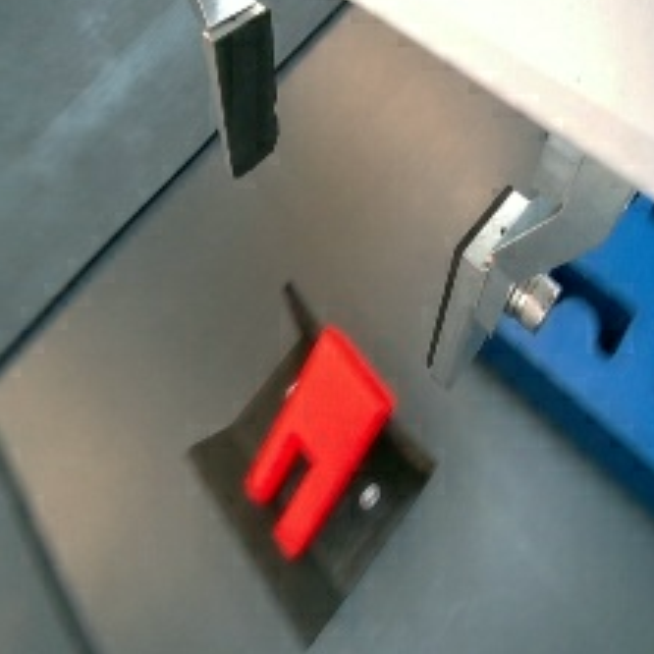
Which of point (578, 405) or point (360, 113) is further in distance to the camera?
point (360, 113)

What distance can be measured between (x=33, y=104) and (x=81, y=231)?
7.9 cm

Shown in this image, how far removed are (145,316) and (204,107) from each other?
5.77 inches

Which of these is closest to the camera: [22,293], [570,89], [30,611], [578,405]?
[570,89]

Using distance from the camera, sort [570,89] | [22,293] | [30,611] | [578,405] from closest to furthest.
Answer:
[570,89] → [578,405] → [30,611] → [22,293]

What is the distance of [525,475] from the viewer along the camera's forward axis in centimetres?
30.9

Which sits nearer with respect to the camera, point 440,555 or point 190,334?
point 440,555

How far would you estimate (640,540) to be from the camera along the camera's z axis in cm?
29.1

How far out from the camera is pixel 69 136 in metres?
0.364

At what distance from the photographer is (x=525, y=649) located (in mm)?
282

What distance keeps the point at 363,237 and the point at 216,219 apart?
0.126 metres

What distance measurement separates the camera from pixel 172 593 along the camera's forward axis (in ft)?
1.025

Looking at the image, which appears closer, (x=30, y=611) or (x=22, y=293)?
(x=30, y=611)

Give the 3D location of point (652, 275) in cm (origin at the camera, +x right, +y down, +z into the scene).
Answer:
(20.1, -2.4, 28.6)

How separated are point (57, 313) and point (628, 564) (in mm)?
444

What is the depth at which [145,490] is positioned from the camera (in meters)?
0.334

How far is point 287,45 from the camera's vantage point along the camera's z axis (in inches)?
16.53

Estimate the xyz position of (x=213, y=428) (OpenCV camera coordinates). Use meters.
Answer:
(-0.085, 0.057, 0.341)

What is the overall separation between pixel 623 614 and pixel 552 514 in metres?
0.056

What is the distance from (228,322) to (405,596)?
0.645 feet

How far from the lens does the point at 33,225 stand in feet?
1.199

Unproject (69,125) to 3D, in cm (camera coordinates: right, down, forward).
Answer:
(-20.7, -12.2, 36.3)

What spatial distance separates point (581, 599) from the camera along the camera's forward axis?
0.286m
